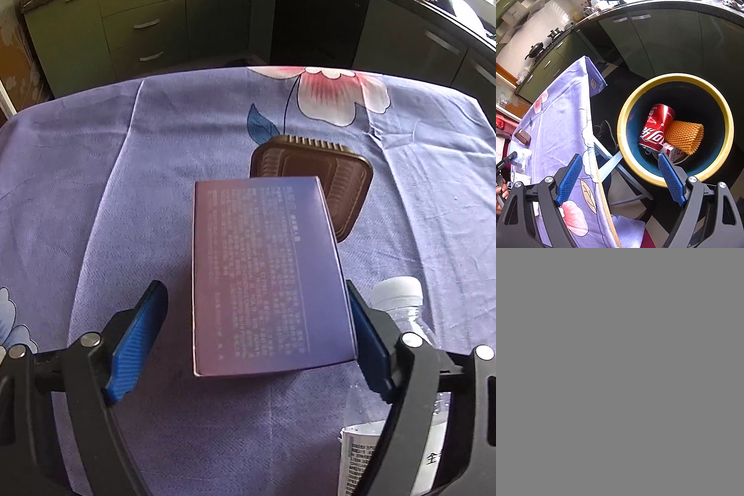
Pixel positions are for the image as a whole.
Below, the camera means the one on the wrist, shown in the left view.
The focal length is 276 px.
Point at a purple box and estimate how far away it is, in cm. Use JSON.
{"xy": [269, 279], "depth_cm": 9.1}
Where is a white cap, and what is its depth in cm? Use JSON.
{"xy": [397, 296], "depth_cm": 13.3}
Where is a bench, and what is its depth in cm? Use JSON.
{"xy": [75, 174], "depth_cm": 20.3}
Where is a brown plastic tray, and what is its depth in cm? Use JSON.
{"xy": [337, 174], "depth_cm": 14.7}
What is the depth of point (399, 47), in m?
0.68
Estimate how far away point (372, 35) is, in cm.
75.4
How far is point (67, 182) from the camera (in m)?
0.20
